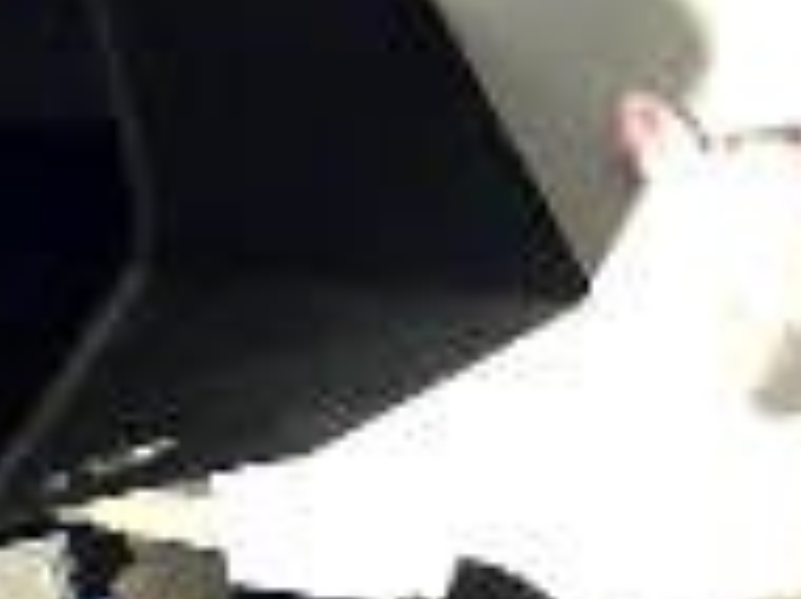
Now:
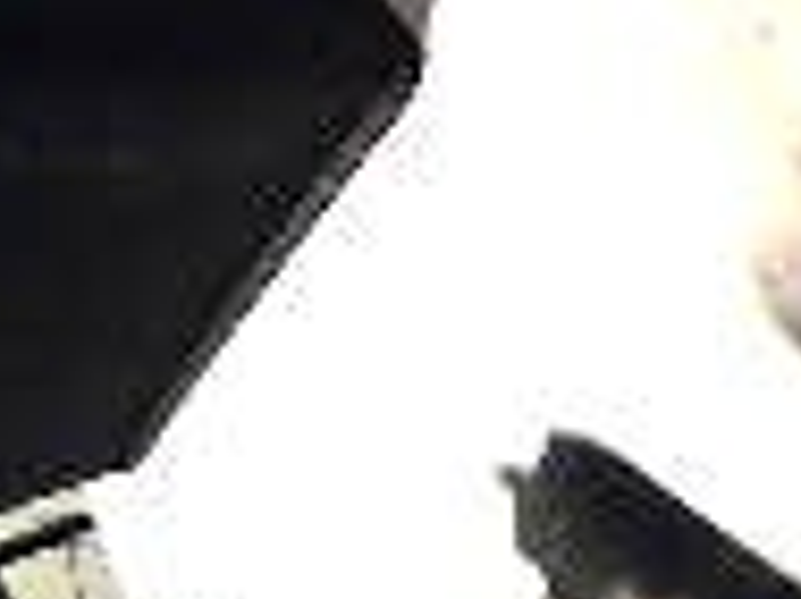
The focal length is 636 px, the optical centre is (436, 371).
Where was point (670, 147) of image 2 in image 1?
[678, 348]
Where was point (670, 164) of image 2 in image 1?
[676, 353]
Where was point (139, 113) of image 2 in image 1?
[532, 310]
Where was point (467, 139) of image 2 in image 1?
[600, 326]
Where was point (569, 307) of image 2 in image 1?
[631, 396]
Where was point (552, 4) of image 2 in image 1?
[645, 287]
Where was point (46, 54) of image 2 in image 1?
[528, 292]
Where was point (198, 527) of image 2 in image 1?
[352, 498]
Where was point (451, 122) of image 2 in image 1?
[594, 318]
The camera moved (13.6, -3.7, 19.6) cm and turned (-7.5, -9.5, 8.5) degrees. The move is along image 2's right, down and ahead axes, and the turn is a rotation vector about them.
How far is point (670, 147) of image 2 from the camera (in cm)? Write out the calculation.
Same point in image 1: (678, 348)
Lens distortion: too large to triangulate
Depth by eye: about 10.7 cm
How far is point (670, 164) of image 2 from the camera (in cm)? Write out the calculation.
Same point in image 1: (676, 353)
Lens distortion: too large to triangulate
Depth by eye: about 10.8 cm
